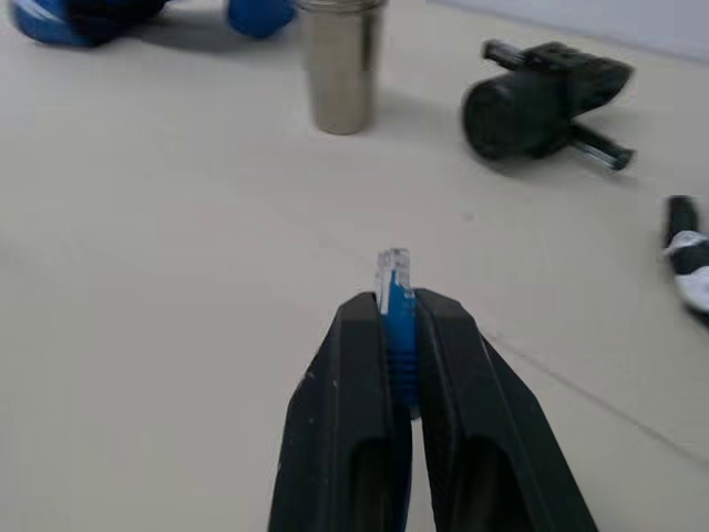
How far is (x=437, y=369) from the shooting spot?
0.222 ft

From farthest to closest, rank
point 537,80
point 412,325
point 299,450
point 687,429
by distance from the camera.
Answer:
point 537,80 → point 687,429 → point 412,325 → point 299,450

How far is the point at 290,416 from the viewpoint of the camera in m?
0.065

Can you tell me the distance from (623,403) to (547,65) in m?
0.207

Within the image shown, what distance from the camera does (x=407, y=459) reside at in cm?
7.7

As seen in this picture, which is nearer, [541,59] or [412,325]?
[412,325]

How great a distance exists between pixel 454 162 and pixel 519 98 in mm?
55

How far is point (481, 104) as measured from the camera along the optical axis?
274 mm

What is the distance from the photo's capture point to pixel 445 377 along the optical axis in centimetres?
6.6

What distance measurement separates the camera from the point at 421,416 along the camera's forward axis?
0.077 metres

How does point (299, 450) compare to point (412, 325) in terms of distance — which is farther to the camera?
point (412, 325)

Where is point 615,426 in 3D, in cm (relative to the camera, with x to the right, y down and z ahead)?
(10.4, 6.3, 17.0)

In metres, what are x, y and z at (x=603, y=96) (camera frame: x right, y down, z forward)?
(0.171, -0.114, 0.295)

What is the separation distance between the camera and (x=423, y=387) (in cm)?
7.6

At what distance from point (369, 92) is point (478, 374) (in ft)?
0.940

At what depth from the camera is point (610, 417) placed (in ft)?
0.566

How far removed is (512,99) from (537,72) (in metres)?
0.036

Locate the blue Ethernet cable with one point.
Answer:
[398, 321]
